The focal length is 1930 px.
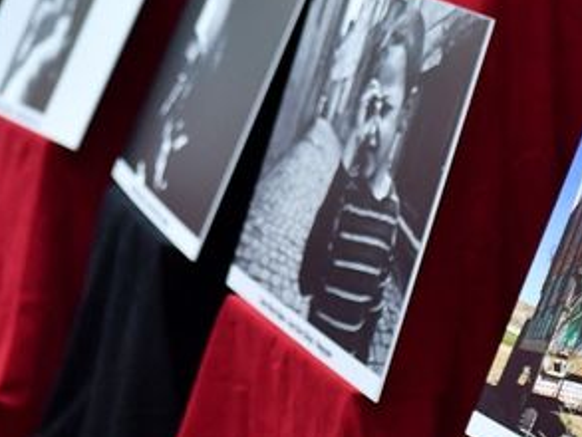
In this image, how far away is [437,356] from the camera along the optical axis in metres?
2.65

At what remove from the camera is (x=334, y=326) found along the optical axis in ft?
8.81

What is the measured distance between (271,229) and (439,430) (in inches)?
16.9

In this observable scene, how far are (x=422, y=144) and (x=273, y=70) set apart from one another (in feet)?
1.91

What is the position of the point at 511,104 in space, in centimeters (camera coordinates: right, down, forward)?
(30, -15, 261)

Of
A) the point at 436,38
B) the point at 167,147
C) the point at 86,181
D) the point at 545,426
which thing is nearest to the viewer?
the point at 545,426

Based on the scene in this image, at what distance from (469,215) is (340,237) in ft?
0.65

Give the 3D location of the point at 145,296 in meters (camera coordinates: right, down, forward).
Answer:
(-0.25, 0.14, 3.39)

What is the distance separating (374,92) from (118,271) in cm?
94

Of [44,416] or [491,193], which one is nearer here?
[491,193]

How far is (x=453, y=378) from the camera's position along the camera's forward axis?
8.78 ft

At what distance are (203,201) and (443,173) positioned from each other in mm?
751

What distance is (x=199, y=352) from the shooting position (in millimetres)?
3455

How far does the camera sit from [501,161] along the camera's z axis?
2.62 metres

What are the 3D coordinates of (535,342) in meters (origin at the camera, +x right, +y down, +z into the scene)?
(0.28, 0.14, 2.27)

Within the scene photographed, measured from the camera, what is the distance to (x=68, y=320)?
4.09 m

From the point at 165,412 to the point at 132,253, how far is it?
0.95 ft

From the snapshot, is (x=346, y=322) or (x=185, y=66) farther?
(x=185, y=66)

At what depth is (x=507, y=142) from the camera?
262 cm

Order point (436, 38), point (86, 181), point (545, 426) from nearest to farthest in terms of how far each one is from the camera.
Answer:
1. point (545, 426)
2. point (436, 38)
3. point (86, 181)

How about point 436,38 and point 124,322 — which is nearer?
point 436,38

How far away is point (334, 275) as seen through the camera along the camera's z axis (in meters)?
2.71

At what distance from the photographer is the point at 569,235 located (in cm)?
229
